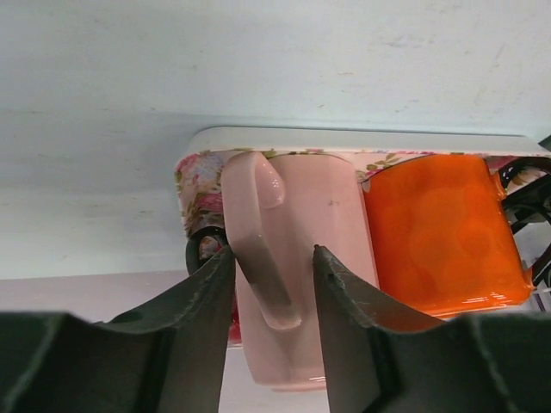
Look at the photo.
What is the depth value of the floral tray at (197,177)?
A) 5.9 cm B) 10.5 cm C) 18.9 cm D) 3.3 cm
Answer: C) 18.9 cm
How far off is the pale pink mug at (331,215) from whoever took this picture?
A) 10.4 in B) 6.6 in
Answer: B) 6.6 in
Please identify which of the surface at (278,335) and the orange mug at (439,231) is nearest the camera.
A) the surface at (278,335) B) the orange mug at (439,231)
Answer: A) the surface at (278,335)
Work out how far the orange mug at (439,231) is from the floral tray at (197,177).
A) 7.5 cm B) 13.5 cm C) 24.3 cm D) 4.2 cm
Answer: B) 13.5 cm
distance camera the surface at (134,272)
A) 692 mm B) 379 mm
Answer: B) 379 mm
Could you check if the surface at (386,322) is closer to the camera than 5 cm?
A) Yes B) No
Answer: B) No
